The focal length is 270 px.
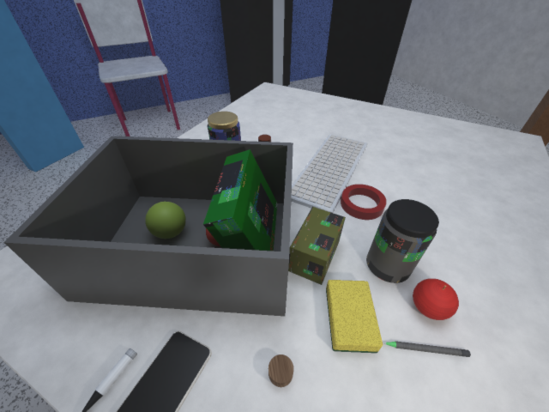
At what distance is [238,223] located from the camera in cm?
42.9

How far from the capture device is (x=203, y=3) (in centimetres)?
225.2

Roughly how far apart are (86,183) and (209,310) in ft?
1.096

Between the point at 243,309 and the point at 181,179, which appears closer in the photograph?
the point at 243,309

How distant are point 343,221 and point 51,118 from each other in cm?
211.7

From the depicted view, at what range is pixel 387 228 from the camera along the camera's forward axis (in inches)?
18.06

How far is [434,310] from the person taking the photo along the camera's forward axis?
44.2 centimetres

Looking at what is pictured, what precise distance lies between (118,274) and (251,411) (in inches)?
11.00

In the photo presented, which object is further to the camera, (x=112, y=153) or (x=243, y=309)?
(x=112, y=153)

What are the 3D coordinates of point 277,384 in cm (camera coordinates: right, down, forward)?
(0.4, 26.0, 39.5)

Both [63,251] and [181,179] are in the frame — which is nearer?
[63,251]

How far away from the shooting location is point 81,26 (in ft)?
6.555

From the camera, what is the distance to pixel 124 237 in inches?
23.81

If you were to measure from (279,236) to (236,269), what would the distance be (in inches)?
9.11

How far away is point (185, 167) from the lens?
0.630 m

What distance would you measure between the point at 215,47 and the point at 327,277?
260.6cm

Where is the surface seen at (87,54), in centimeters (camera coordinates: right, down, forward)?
(-145.6, -117.6, 211.2)

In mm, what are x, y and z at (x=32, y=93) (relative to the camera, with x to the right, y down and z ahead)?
(-1474, -686, 1653)

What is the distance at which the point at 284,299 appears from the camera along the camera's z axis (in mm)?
439

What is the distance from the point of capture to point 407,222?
44.0 cm

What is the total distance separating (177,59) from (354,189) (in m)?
2.379
